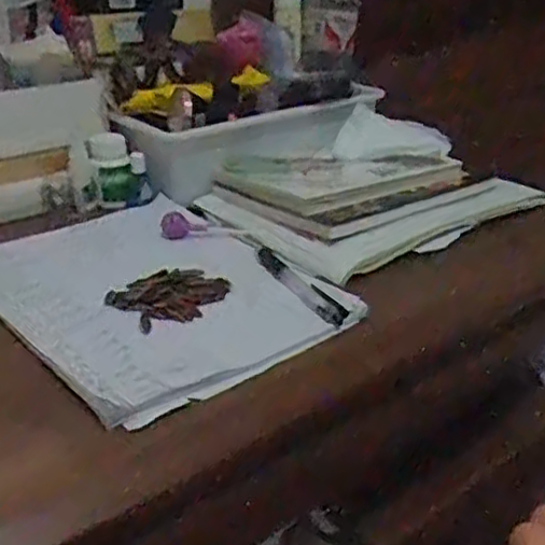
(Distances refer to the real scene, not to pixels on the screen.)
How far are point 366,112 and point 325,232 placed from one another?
22.1 centimetres

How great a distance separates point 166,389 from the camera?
452mm

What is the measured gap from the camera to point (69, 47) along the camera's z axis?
0.744 meters

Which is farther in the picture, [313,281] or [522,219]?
[522,219]

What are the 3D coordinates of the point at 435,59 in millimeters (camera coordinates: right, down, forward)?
(198, -258, 880)

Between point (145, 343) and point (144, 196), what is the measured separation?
25.8 centimetres

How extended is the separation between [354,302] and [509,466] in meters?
0.416

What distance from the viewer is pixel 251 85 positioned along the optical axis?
2.612ft

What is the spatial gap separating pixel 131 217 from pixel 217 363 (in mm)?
274

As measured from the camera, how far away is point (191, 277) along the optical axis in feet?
1.891

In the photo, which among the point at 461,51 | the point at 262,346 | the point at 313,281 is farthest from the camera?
the point at 461,51

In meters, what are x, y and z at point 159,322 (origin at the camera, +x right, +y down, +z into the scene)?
(-0.080, 0.036, 0.526)

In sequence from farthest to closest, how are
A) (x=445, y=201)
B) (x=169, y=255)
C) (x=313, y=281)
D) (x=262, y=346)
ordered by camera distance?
(x=445, y=201), (x=169, y=255), (x=313, y=281), (x=262, y=346)

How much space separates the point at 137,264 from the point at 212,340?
14.0 cm

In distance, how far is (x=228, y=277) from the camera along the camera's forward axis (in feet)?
1.929

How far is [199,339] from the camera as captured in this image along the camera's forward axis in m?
0.508

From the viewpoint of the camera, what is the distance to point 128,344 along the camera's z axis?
50.2 centimetres

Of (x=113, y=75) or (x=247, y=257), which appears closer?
(x=247, y=257)

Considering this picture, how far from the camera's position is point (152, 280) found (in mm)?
570

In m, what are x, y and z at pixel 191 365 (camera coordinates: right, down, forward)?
(-0.053, 0.061, 0.477)

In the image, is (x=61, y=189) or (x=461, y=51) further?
(x=461, y=51)

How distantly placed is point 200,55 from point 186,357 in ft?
1.411

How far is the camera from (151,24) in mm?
794
